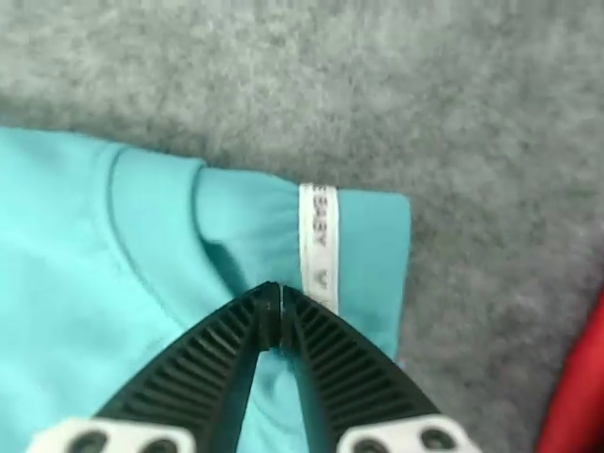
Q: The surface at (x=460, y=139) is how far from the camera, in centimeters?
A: It's about 12.0 cm away.
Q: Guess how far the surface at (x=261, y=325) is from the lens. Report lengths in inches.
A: About 4.5 in from the camera.
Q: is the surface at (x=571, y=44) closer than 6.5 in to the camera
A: Yes.
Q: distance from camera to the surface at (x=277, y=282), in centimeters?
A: Looks like 12.2 cm.
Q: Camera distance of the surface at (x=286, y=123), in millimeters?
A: Somewhere near 118 mm.
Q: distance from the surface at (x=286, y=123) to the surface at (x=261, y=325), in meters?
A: Roughly 0.056 m.
